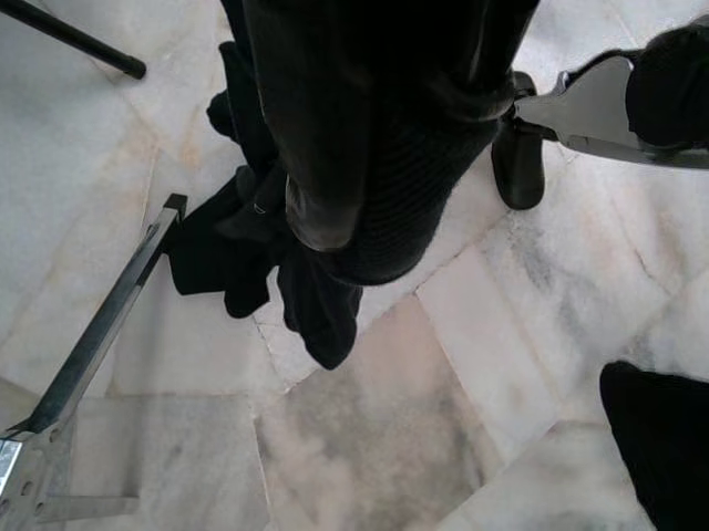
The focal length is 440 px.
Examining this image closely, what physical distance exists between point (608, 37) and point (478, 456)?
25.62 inches

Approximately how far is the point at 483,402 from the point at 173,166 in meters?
0.545

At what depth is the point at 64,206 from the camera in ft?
1.846

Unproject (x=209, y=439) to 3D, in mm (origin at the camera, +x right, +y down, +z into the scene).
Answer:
(-195, 234, 601)

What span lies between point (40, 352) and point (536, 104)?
683 mm

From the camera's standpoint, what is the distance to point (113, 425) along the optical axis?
0.583m

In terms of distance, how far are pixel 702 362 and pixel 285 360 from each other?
25.47 inches

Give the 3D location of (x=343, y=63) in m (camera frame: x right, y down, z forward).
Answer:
(-0.002, -0.039, 0.083)

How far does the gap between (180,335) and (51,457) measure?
0.286 meters

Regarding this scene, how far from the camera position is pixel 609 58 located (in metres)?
0.363

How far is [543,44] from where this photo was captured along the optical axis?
63.2 centimetres

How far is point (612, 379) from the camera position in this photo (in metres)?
0.648

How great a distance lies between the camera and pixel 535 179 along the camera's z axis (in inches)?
23.61

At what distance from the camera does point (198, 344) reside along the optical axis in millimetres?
592

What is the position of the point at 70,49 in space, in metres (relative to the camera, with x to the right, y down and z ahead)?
(-0.358, -0.280, 0.558)

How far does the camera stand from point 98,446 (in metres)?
0.582

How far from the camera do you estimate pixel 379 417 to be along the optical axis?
62.9cm

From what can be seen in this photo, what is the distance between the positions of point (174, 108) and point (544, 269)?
0.561 meters
